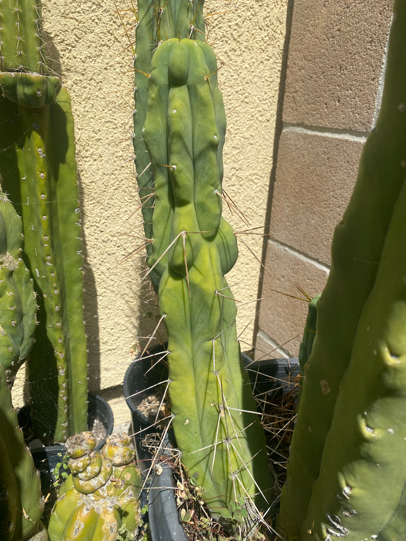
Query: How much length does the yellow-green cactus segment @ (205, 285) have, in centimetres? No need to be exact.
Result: About 45 cm
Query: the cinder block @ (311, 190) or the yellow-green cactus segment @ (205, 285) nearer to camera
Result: The yellow-green cactus segment
